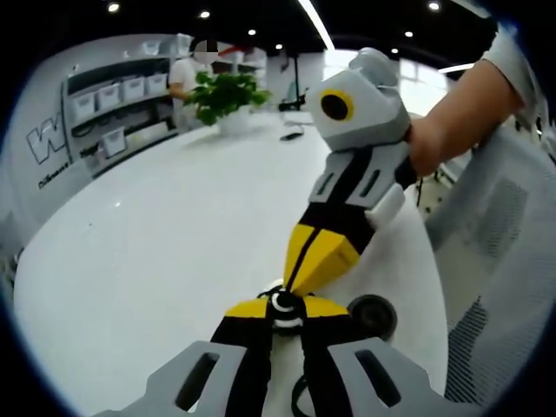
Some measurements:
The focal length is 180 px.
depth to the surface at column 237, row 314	8.3 cm
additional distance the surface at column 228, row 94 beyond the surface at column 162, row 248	38.0 cm
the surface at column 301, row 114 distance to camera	132.4 cm
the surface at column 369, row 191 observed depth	11.0 cm
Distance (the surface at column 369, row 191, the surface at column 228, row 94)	69.1 cm
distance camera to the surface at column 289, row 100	179.1 cm
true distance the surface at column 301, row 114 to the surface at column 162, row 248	144.6 cm
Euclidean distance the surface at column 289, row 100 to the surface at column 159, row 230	205.7 cm
